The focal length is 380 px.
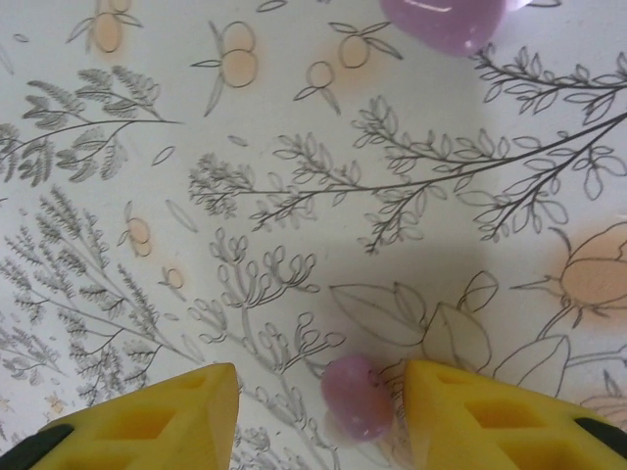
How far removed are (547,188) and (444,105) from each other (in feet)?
0.084

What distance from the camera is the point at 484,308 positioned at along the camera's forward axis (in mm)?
84

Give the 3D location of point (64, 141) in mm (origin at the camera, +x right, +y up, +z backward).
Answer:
(-89, 33, -133)

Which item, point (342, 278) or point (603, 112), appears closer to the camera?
point (603, 112)

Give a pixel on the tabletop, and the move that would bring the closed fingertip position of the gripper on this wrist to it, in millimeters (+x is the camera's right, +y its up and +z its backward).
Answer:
[295, 147], offset (-6, 57, 0)

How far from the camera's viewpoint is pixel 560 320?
78mm

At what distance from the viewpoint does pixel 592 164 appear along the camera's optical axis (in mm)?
68

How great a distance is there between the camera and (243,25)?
0.298 feet

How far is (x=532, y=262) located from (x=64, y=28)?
0.481 ft

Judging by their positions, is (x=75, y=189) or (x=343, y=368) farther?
(x=75, y=189)

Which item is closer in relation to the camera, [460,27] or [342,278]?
[460,27]

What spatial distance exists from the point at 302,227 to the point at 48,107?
0.342 ft

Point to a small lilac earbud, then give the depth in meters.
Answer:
[358,397], 0.098 meters

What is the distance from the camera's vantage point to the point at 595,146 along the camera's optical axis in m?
0.067

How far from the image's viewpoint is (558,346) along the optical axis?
3.12 inches

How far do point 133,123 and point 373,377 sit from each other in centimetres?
10.2

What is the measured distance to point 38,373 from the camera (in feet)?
0.633

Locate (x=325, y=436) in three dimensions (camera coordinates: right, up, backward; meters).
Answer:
(0.003, -0.061, -0.116)

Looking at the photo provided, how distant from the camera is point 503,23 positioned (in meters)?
0.068
